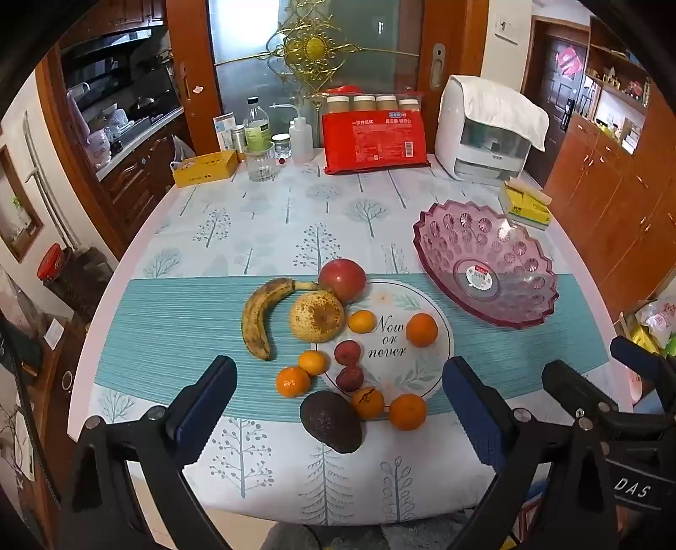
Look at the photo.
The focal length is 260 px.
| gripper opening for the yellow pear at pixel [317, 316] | 7.2 cm |
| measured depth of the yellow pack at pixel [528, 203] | 49.2 cm |
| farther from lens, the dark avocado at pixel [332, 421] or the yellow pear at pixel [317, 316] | The yellow pear |
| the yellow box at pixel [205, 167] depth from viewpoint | 59.8 cm |
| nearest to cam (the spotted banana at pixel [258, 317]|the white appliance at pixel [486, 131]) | The spotted banana |
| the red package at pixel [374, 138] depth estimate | 56.1 cm |
